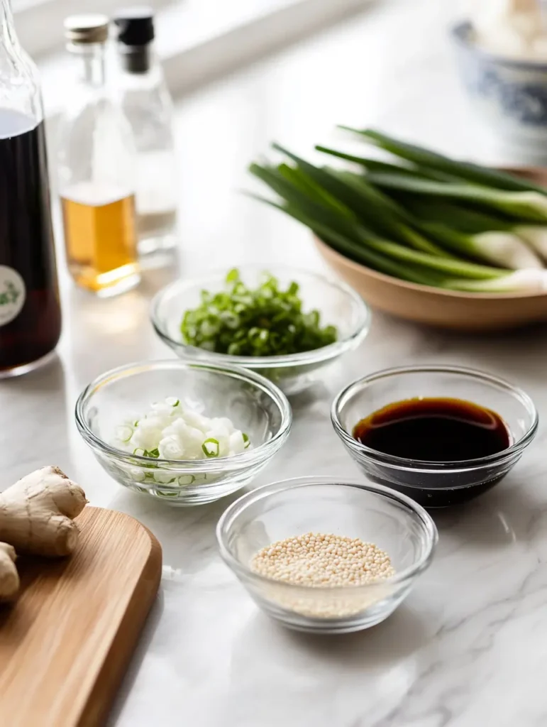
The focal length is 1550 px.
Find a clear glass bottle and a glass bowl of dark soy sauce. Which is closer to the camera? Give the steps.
Clear glass bottle: pixel (96, 170), depth ≈ 87.8 cm
Glass bowl of dark soy sauce: pixel (435, 429), depth ≈ 73.1 cm
Comparison: 73.1 < 87.8
Answer: glass bowl of dark soy sauce
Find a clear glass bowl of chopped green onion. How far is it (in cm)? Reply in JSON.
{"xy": [262, 321], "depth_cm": 79.5}
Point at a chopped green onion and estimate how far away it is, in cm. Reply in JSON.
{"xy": [255, 320], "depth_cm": 79.6}
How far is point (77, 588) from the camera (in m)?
0.65
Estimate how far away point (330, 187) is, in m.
0.90
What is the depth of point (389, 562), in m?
0.66
